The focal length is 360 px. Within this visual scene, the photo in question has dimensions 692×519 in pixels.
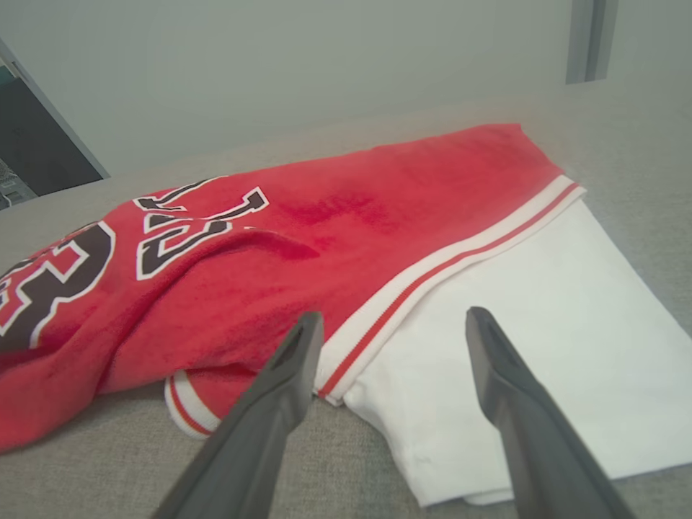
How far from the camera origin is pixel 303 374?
0.084 metres

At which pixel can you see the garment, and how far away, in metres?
[375, 209], 0.184 metres

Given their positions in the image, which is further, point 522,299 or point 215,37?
point 215,37

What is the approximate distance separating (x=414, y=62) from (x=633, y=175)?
476 mm

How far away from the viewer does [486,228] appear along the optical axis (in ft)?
0.549

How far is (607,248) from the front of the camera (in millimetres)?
151

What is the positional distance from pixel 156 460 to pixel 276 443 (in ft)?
0.352

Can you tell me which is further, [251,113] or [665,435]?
[251,113]

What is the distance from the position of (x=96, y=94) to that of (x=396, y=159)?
0.775 metres

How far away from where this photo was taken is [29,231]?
383 mm

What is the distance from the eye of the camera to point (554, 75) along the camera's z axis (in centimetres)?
54.4

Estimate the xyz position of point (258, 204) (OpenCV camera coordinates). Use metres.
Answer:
(-0.045, -0.028, 0.194)

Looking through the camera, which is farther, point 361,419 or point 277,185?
point 277,185

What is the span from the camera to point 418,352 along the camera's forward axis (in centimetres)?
13.8

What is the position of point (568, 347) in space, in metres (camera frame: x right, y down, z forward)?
(0.084, 0.033, 0.124)

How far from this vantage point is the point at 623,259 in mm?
145

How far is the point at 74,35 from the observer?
667 millimetres

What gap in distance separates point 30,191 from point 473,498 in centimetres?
166.4
